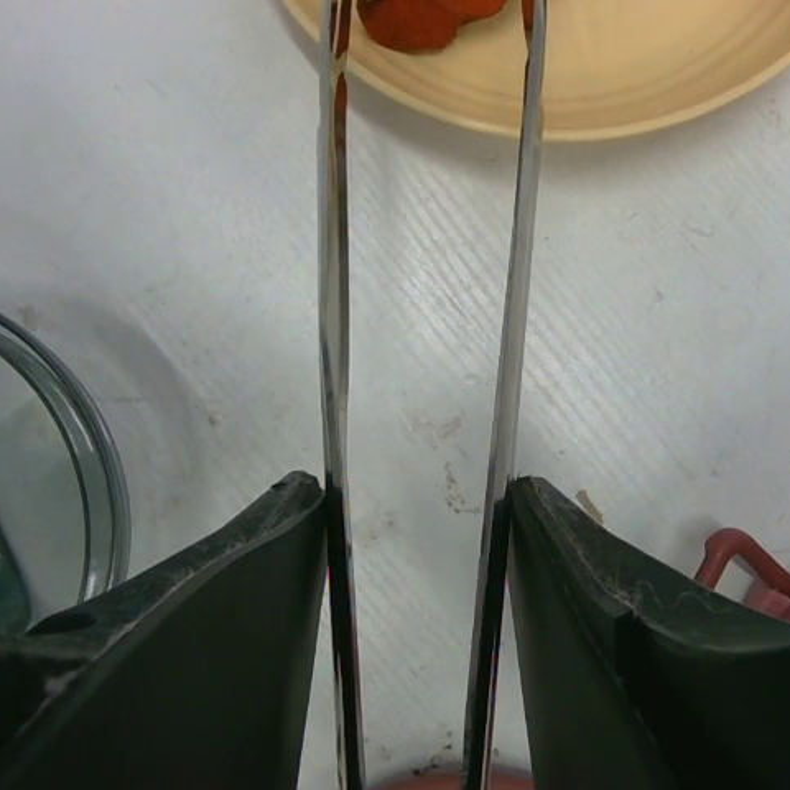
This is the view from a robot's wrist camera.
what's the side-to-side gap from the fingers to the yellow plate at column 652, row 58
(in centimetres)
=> 7.3 to the right
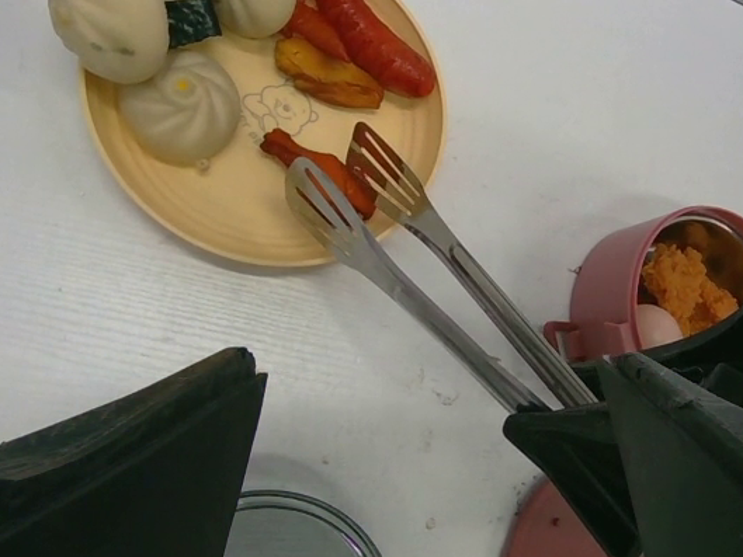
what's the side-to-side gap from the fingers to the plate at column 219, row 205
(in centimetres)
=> 12.8 to the left
